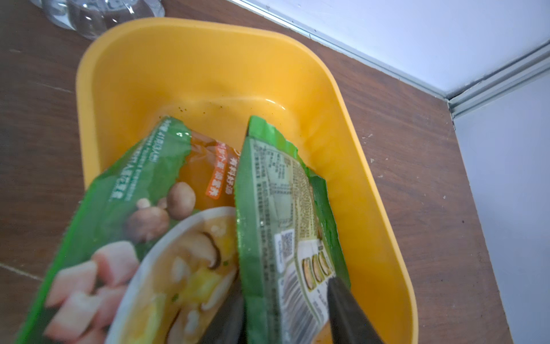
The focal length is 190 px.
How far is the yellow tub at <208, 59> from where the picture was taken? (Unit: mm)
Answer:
158
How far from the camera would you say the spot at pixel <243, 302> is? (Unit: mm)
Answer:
73
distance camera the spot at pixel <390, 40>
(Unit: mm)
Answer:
320
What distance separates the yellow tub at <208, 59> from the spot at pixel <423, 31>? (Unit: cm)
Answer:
34.5
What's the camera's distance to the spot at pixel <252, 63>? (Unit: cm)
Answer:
17.4
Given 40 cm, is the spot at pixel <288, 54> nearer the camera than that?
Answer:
yep
